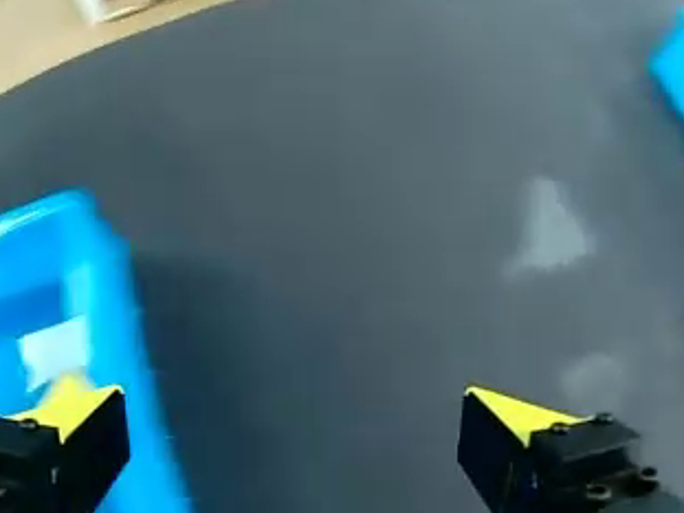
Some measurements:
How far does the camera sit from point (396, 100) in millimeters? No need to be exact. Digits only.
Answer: 287
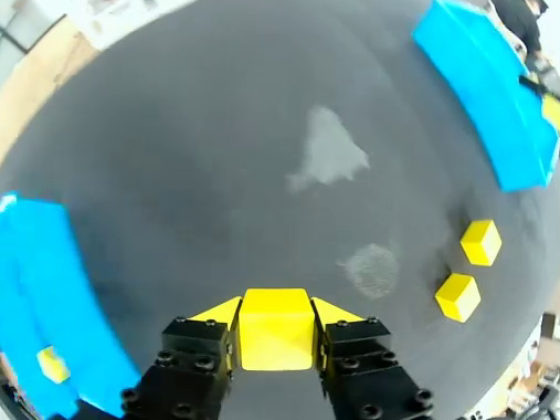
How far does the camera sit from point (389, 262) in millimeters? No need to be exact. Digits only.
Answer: 171
